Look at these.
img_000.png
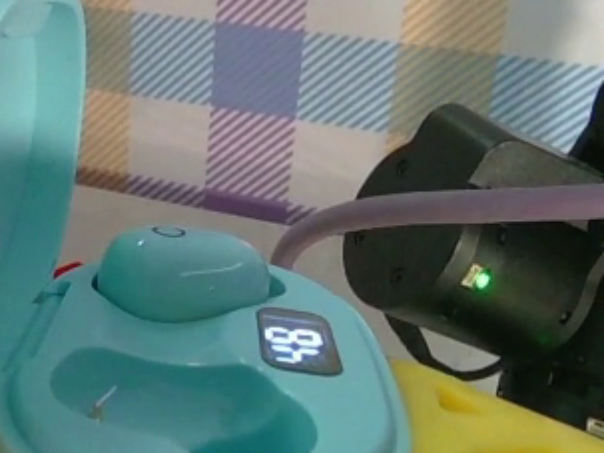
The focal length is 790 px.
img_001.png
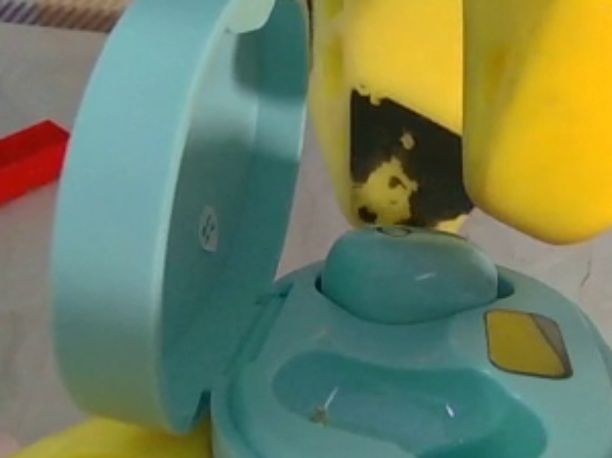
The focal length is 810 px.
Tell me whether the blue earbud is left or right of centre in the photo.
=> right
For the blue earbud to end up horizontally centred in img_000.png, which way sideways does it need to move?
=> right
